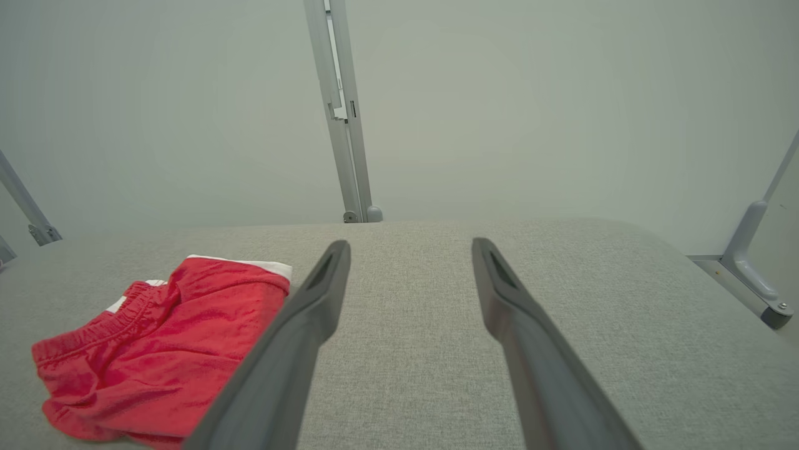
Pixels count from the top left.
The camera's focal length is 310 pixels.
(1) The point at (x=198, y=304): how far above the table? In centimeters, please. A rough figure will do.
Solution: Around 5 centimeters.
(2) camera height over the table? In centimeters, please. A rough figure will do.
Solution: Around 23 centimeters.
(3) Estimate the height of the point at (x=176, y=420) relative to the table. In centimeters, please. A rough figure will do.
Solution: Around 2 centimeters.
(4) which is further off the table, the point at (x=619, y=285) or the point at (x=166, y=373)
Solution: The point at (x=166, y=373).
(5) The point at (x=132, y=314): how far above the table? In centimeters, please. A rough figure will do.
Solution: Around 4 centimeters.
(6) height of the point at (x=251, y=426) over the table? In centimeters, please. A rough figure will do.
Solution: Around 17 centimeters.
